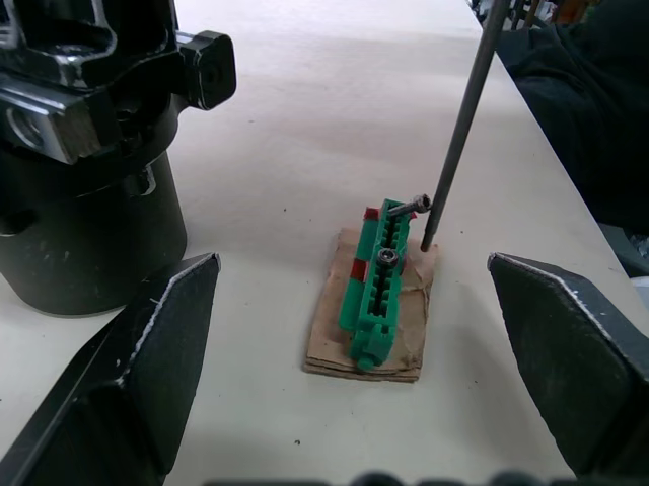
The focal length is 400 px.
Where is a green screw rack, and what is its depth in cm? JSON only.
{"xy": [370, 303], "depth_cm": 9.4}
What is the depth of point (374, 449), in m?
0.08
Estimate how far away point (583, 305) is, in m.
0.07
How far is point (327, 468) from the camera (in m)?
0.08
